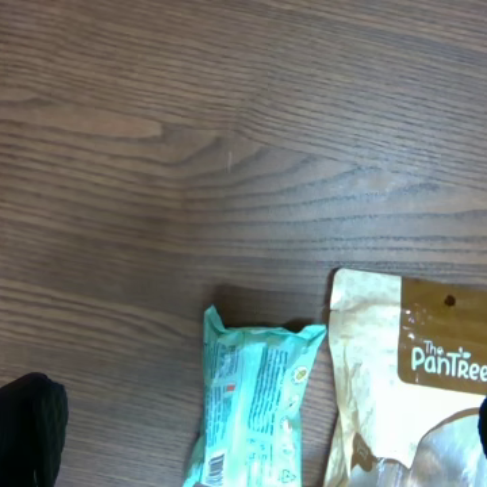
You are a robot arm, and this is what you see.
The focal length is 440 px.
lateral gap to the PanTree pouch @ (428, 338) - Right 10.0 cm
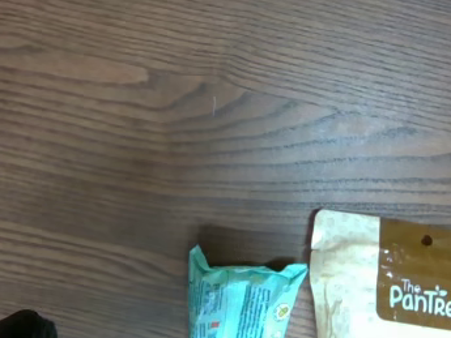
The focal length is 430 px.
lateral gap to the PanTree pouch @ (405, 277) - Right 10.0 cm
